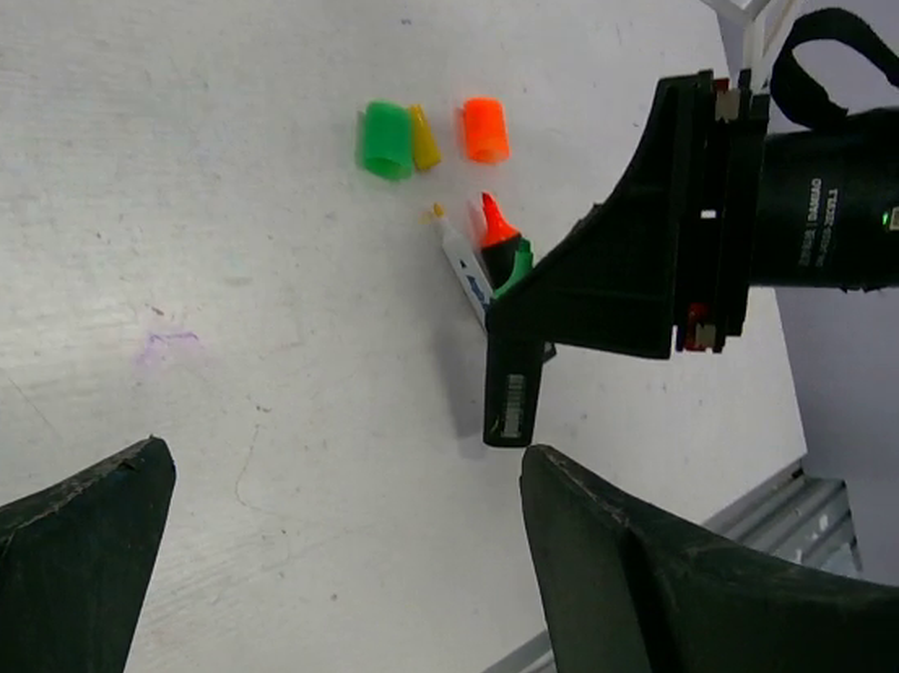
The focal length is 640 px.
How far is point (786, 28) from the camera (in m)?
0.205
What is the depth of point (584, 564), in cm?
10.6
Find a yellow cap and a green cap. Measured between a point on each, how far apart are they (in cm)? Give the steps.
Yellow cap: at (423, 145), depth ≈ 32.6 cm
Green cap: at (387, 121), depth ≈ 30.8 cm
Difference across the image ≈ 2.0 cm
Depth difference = 32.6 - 30.8 = 1.8 cm
Total distance = sqrt(difference across the image^2 + depth difference^2) = sqrt(2.0^2 + 1.8^2) = 2.7 cm
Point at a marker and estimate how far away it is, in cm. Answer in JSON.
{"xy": [460, 251], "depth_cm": 34.0}
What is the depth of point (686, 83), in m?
0.208
